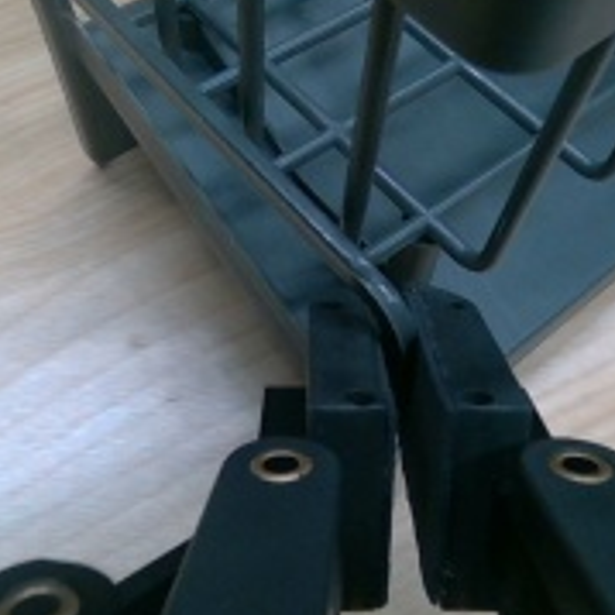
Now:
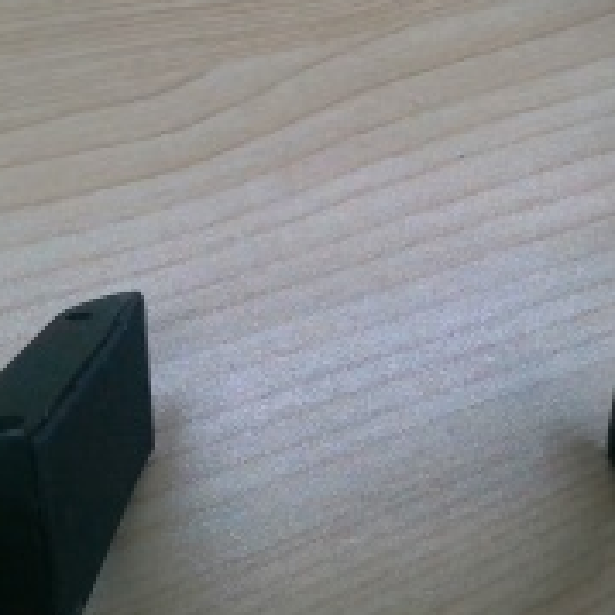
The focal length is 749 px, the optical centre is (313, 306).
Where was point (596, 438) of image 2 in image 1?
out of view
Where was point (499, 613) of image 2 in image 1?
out of view
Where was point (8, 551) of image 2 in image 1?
on the gripper
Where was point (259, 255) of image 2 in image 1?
out of view
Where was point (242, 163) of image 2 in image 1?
out of view
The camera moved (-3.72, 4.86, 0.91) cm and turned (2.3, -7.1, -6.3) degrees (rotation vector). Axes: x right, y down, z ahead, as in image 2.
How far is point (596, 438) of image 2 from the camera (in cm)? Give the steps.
Match in image 1: out of view, so can't triangulate
Depth ≈ 11.1 cm
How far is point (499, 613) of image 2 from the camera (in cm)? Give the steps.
Match in image 1: out of view, so can't triangulate
Depth ≈ 9.8 cm
